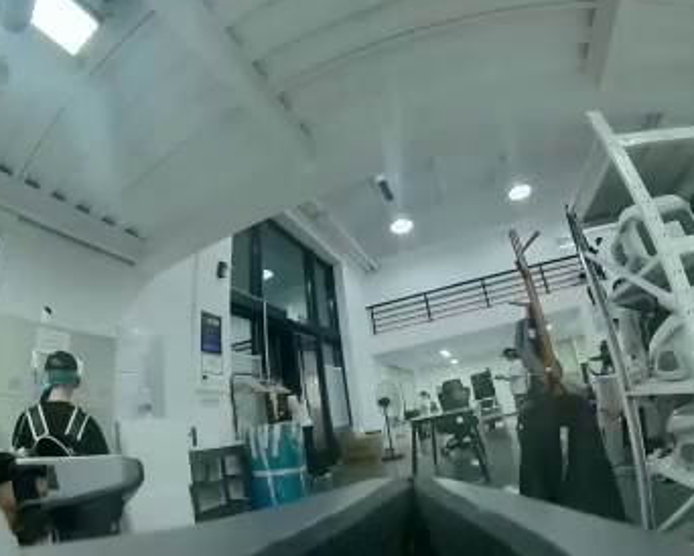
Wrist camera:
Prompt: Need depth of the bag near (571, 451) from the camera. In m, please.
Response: ~0.63 metres

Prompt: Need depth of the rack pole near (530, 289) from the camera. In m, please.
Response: ~0.96 metres

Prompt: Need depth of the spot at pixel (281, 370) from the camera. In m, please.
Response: ~4.70 metres

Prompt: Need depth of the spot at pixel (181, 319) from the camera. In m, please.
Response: ~3.07 metres

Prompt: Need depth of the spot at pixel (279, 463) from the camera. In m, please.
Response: ~2.39 metres

